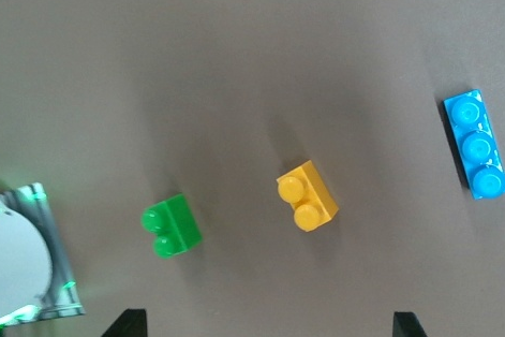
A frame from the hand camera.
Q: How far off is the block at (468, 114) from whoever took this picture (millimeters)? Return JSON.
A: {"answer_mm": 348}
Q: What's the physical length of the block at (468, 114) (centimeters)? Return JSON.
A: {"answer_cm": 9.3}
